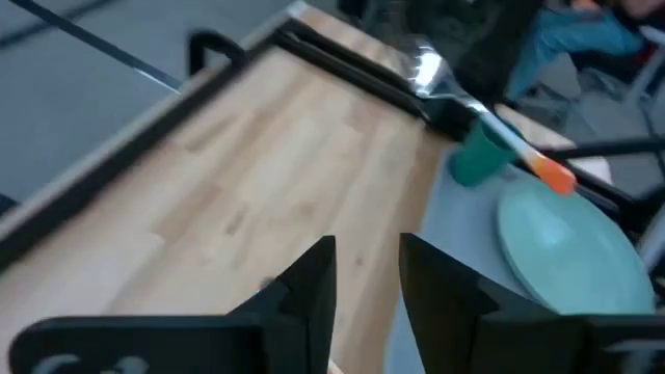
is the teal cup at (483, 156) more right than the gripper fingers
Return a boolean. true
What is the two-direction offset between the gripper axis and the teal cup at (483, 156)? Right: 20.4 cm, down: 6.5 cm.
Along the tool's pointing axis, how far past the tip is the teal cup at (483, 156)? Approximately 38.1 cm.
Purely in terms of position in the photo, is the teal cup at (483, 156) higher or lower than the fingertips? Higher.
